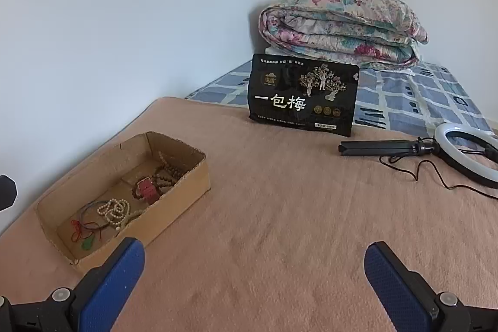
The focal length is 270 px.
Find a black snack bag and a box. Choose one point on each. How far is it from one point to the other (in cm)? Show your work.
Black snack bag: pixel (298, 92), depth ≈ 54.8 cm
Box: pixel (109, 174), depth ≈ 42.8 cm
Gap in the image plane ≈ 39.4 cm
Depth gap = 54.8 - 42.8 = 12.0 cm
Straight-line distance = √(gap in the image plane² + depth gap²) = √(39.4² + 12.0²) = 41.2 cm
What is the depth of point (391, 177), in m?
0.428
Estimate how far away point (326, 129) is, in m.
0.547
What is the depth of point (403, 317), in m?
0.069
